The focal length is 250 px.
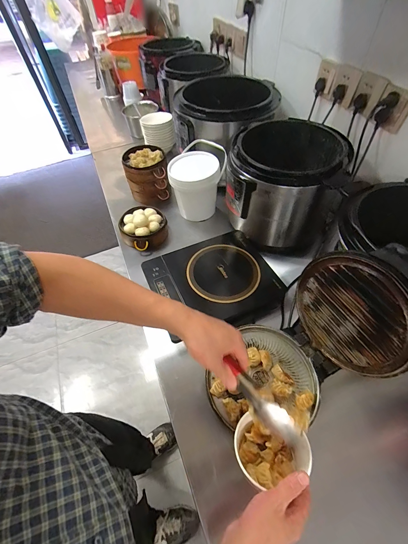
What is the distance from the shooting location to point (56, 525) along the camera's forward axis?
237 mm

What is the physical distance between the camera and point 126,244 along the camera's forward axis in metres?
0.871

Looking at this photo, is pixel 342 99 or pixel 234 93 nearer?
pixel 342 99

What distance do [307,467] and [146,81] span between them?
6.576ft

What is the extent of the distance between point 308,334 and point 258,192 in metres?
0.389

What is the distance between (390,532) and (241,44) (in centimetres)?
186.4

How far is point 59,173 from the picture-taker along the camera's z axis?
7.758 ft

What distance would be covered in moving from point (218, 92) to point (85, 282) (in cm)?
116.1

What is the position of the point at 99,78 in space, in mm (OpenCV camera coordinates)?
(-744, -1379, 1770)

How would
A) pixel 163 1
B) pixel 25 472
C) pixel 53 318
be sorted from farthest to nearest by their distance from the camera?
pixel 163 1
pixel 53 318
pixel 25 472

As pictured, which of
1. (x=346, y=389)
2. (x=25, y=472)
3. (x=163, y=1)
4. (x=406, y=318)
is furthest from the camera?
(x=163, y=1)

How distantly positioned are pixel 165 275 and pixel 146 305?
1.253ft

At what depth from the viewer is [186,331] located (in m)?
0.357

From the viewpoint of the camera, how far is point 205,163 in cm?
83.8

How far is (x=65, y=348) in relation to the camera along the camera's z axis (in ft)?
4.901

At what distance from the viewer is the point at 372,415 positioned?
70.1cm

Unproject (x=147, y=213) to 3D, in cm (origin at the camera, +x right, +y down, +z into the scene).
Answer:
(-20.5, -20.9, 89.5)

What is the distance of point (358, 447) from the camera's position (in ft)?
2.252

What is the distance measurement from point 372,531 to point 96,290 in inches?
32.92

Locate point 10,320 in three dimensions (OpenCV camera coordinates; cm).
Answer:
(-24.2, 6.0, 31.1)

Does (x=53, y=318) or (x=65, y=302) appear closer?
(x=65, y=302)

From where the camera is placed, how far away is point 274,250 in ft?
2.766

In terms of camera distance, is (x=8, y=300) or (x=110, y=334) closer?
(x=8, y=300)
